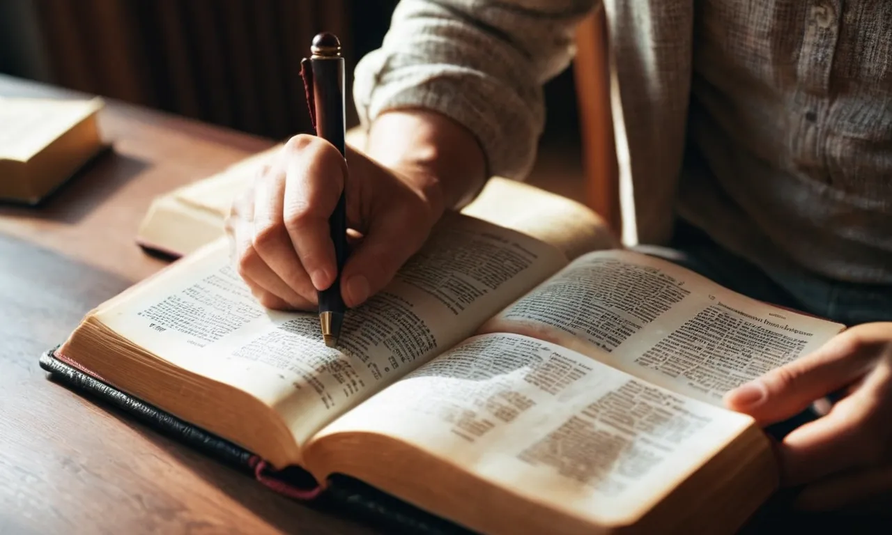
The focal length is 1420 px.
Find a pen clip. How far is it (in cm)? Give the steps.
Location: (309, 88)
Edges: (305, 58), (314, 133)
Apparent size = √((314 − 305)² + (133 − 58)²) = 76 px
True size ≈ 3.4 cm
Distance = focal length × true size / apparent size = 1420 × 3.4 / 76 = 63.5 cm
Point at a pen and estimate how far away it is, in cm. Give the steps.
Location: (331, 134)
Edges: (325, 32), (336, 345)
Apparent size = √((336 − 325)² + (345 − 32)²) = 313 px
True size ≈ 13.7 cm
Distance = focal length × true size / apparent size = 1420 × 13.7 / 313 = 62.2 cm
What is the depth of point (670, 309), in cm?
61.7
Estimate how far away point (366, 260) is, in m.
0.62
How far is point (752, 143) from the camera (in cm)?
74.4
